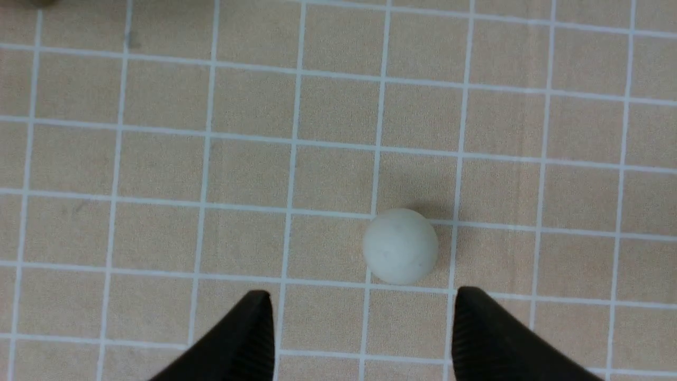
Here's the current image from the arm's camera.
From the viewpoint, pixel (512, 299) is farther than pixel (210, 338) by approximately 0.19 metres.
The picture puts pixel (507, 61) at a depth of 0.28 metres.
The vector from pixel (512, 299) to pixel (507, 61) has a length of 0.14 metres.
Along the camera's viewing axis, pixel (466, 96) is 0.28 metres out.
